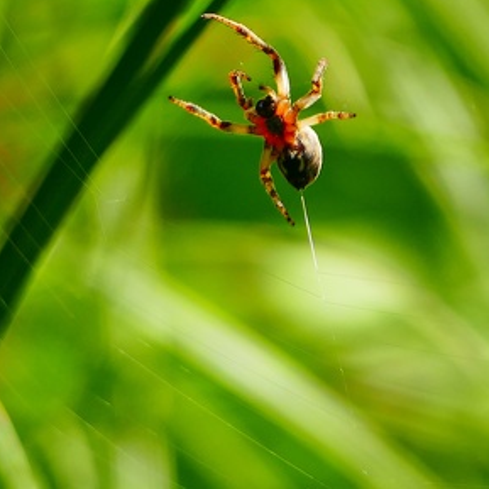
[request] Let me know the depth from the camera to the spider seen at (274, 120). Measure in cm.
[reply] 14.9 cm or so.
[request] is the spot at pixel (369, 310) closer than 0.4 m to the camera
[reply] yes
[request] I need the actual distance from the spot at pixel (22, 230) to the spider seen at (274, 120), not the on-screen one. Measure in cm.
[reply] Straight line: 5.2 cm.
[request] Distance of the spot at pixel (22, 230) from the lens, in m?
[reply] 0.100 m from the camera.
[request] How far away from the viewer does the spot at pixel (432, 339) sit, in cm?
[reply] I'd say 17.0 cm.
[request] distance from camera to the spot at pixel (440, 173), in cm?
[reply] 16.8 cm or so.
